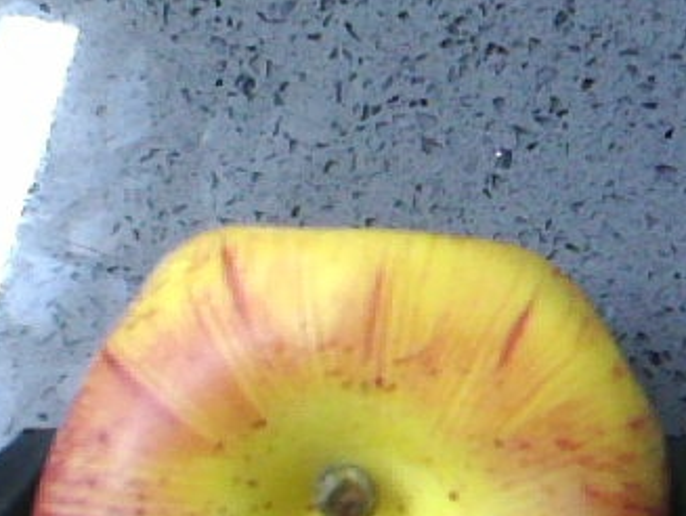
Operator: Range to the spot at 170,286?
(a) 11 cm
(b) 16 cm
Robot: a
Operator: How far from the camera would you say the spot at 114,99 is?
(a) 18 cm
(b) 28 cm
Robot: a
Operator: between the spot at 116,441 and the spot at 506,76 which is further from camera
(a) the spot at 506,76
(b) the spot at 116,441
Robot: a
